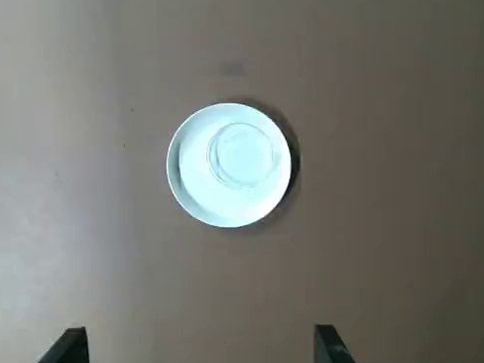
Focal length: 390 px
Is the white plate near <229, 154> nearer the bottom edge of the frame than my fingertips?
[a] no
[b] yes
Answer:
a
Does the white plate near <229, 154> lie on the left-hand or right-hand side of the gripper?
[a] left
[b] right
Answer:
b
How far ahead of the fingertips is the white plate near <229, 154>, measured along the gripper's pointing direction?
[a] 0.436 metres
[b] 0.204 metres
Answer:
a
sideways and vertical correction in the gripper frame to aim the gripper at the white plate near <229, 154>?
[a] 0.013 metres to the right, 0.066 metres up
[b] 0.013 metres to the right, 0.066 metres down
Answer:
a
